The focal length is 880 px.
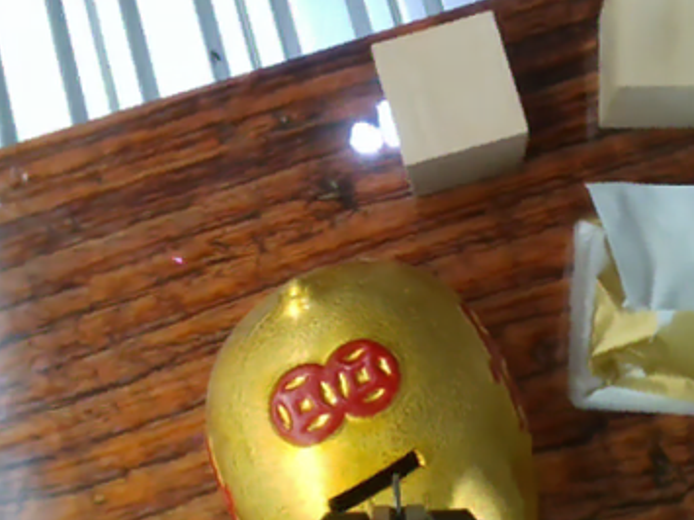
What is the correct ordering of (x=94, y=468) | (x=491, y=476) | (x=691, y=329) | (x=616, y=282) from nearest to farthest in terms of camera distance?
1. (x=491, y=476)
2. (x=691, y=329)
3. (x=616, y=282)
4. (x=94, y=468)

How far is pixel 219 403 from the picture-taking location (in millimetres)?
351

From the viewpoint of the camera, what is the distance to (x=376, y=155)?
0.460 m

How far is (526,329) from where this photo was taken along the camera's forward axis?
1.431 ft

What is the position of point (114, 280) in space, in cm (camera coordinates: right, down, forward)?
(-11.7, 1.1, 45.9)

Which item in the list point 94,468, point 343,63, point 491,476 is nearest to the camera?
point 491,476

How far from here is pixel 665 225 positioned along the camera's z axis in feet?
1.325

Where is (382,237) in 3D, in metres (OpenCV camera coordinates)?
(0.018, -0.012, 0.451)

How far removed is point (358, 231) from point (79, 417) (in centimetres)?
16.6

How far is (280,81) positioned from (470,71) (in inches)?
4.54

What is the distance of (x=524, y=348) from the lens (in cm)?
43.4

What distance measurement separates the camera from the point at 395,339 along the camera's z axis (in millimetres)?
324

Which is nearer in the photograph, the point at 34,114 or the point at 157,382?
the point at 157,382

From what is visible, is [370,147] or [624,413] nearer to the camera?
[624,413]

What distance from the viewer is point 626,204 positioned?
1.338 feet

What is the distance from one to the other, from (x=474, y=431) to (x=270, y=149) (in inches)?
8.16

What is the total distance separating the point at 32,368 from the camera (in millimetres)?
453

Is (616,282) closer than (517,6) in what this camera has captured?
Yes

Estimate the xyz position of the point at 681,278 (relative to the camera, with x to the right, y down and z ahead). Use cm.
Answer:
(15.3, 0.8, 39.5)

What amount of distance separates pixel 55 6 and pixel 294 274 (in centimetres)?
19.6

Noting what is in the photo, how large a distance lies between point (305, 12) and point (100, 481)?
263 mm

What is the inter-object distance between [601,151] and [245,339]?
0.709ft

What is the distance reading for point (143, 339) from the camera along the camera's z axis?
1.481 ft
